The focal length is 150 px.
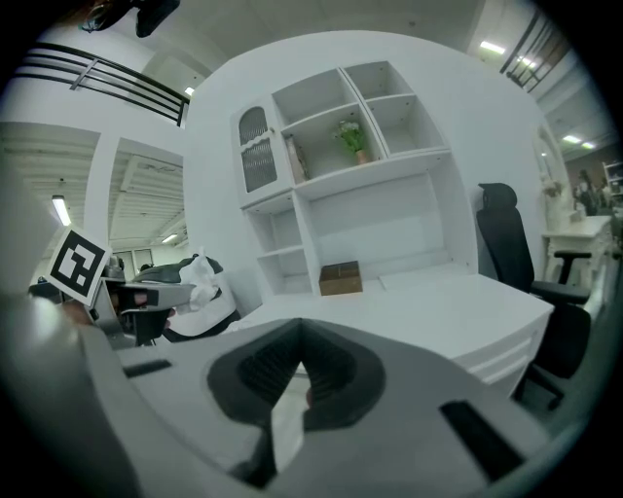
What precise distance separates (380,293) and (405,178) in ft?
1.967

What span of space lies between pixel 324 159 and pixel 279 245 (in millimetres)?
564

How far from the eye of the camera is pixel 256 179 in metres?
0.630

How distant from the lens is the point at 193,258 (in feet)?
2.325

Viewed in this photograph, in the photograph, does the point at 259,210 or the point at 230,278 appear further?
the point at 230,278

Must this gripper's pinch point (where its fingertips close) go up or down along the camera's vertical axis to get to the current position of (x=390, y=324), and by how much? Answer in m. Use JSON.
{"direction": "down", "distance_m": 0.144}

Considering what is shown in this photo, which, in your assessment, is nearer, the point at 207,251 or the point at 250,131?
the point at 250,131

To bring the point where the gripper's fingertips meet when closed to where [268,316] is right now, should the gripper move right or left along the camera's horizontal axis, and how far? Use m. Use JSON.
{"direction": "left", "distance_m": 0.154}

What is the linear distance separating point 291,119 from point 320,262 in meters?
0.907

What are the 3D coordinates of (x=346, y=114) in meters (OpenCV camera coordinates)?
(0.172, -0.614, 0.521)

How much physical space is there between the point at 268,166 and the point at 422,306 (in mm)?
792

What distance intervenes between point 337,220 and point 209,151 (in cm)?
129.1

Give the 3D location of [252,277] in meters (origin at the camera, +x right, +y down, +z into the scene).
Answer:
(-0.396, 0.206, 0.997)

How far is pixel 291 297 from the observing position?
71.5 centimetres

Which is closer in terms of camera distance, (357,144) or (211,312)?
(357,144)

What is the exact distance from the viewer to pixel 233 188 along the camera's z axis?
97.1cm

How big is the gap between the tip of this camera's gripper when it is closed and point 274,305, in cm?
59.7

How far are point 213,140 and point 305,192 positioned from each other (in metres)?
1.156

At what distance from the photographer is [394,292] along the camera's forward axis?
496mm

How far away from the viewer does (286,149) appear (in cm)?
59.5

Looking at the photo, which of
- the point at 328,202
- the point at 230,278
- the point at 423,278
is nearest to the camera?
the point at 423,278

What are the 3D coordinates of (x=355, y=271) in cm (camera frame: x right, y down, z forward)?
(21.2, 10.4, 63.7)

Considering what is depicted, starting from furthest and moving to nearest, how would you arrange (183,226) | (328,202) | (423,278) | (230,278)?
(183,226) > (230,278) > (328,202) > (423,278)

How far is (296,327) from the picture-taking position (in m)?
0.098

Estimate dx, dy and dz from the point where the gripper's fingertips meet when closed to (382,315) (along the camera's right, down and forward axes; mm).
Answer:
(222, 143, 276)

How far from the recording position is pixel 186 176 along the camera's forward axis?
3.858 ft

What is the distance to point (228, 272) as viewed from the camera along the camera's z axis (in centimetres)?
106.7
